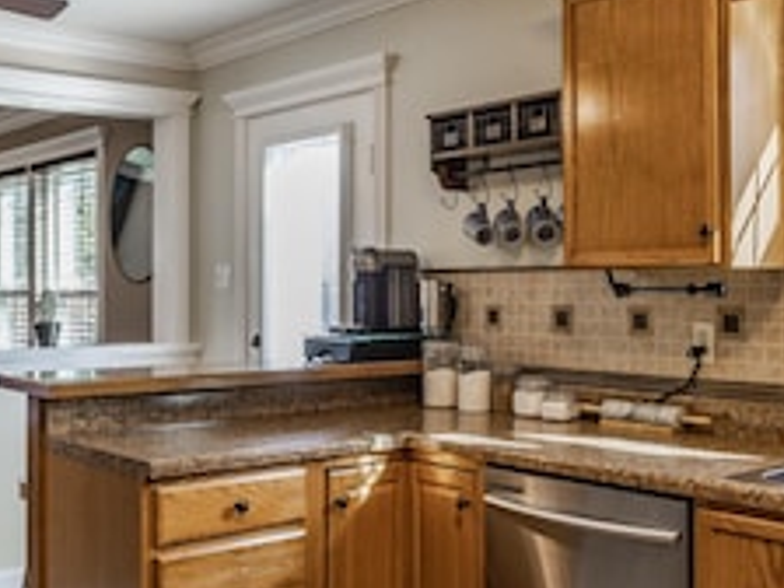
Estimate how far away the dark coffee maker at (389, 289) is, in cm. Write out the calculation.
Endpoints: (385, 248), (385, 332)
Physical size ≈ 29.2 cm
Size in pixels = 332 − 248 = 84 px
Focal length ≈ 1070 px
Distance = focal length × physical size ÷ size in pixels = 1070 × 29.2 ÷ 84 = 372.0 cm
